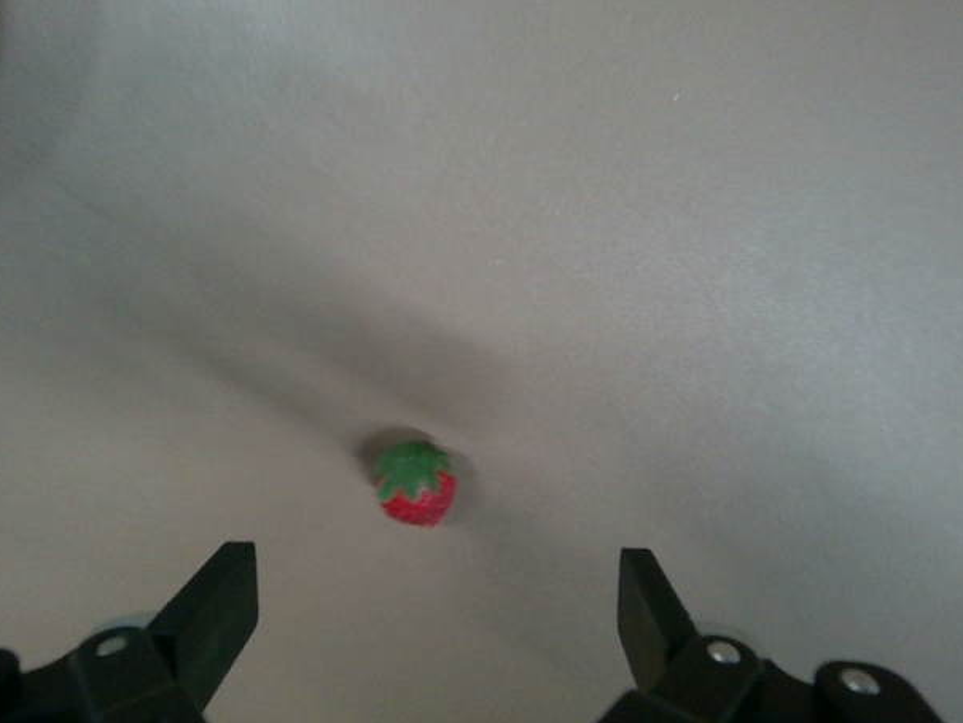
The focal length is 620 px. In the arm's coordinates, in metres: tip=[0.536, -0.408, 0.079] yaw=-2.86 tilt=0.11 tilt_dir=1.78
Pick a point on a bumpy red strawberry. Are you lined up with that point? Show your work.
Bumpy red strawberry: pixel (414, 470)
Where the gripper would land: (452, 470)
Offset right in the image: about -0.015 m
Offset up in the image: about 0.003 m
Image right, in the arm's axes = (cos(yaw), sin(yaw)) = (cos(-2.86), sin(-2.86)) = (-0.961, -0.278)
Image up, in the arm's axes = (-sin(yaw), cos(yaw)) = (0.278, -0.961)
Move = offset right * image right + offset up * image up = -0.015 * (-0.961, -0.278) + 0.003 * (0.278, -0.961) = (0.015, 0.001) m
New position = tip + move = (0.536, -0.408) + (0.015, 0.001) = (0.551, -0.407) m
Distance to move = sqrt(0.015^2 + 0.001^2) = 0.015 m
Lined up (within 0.02 m)? 0.015 < 0.02, so yes
